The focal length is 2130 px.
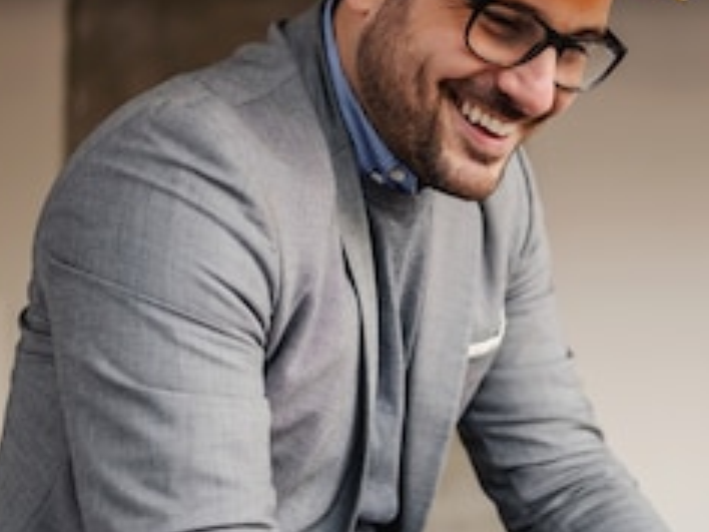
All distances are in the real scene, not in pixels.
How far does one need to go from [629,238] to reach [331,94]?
4.16 meters

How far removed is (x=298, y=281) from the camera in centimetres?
160

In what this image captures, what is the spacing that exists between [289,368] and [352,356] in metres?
0.07

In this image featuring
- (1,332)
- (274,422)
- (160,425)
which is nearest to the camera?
(160,425)

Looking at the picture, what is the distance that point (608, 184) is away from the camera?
19.3ft

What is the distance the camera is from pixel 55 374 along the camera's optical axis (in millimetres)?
1602

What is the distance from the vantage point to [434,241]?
1.76 metres

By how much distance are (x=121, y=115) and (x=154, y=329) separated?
23 cm

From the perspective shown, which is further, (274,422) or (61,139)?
(61,139)

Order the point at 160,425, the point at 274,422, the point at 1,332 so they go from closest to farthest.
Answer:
the point at 160,425 → the point at 274,422 → the point at 1,332

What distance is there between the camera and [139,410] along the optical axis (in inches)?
55.3

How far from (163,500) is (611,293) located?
448cm

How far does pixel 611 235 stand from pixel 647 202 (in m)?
0.14

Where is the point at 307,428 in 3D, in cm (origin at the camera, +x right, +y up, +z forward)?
(-4, -13, 165)

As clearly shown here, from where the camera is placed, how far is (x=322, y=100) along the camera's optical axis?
1.72 meters

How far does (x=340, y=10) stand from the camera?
1.77m

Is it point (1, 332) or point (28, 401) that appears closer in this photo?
point (28, 401)

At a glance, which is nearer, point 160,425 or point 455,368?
point 160,425

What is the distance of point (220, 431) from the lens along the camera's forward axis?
54.9 inches

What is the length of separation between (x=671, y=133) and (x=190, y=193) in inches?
178

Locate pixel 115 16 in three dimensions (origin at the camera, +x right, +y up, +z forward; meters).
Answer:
(-0.66, 0.69, 6.04)

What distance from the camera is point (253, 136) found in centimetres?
160

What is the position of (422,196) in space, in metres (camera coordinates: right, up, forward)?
(0.06, 0.06, 1.76)
